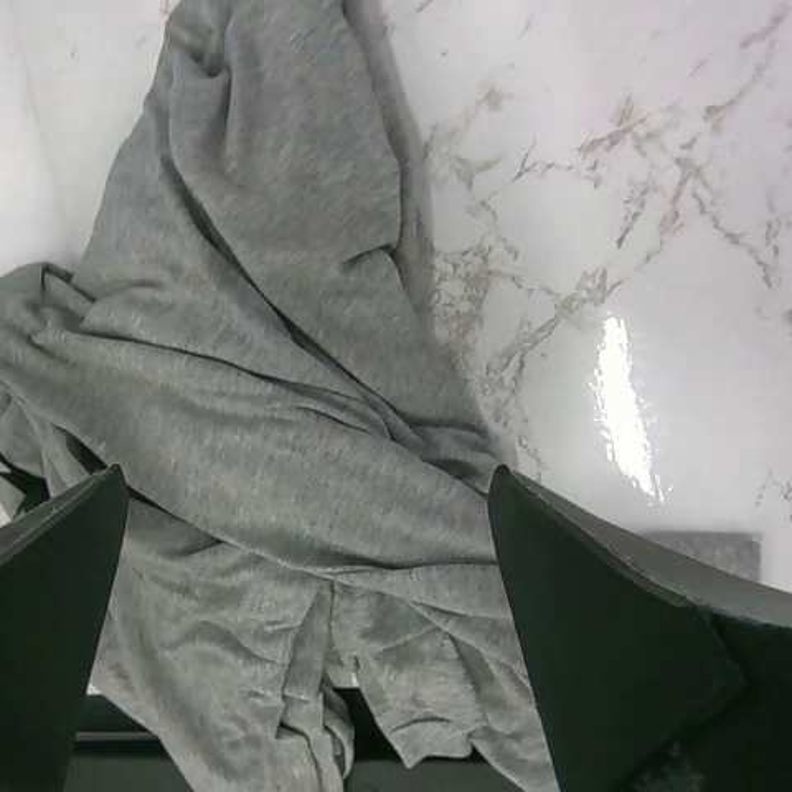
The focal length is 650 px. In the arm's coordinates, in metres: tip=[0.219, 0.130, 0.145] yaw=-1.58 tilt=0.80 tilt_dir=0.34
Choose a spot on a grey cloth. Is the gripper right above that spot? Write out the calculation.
Grey cloth: at (235, 347)
Going straight down, the gripper lands at: (404, 413)
Gap right in the picture ~ -0.058 m
Gap up in the picture ~ 0.027 m
Picture right, in the arm's axes = (cos(yaw), sin(yaw)) = (cos(-1.58), sin(-1.58)) = (-0.009, -1.000)
Picture up, in the arm's axes = (-sin(yaw), cos(yaw)) = (1.000, -0.009)
Move = gap right * picture right + gap up * picture up = -0.058 * (-0.009, -1.000) + 0.027 * (1.000, -0.009) = (0.028, 0.058) m
Target = tip + move = (0.219, 0.130) + (0.028, 0.058) = (0.247, 0.188) m
Distance to move = sqrt(0.028**2 + 0.058**2) = 0.064 m
Lined up (within 0.02 m)? 0.064 >= 0.02, so no
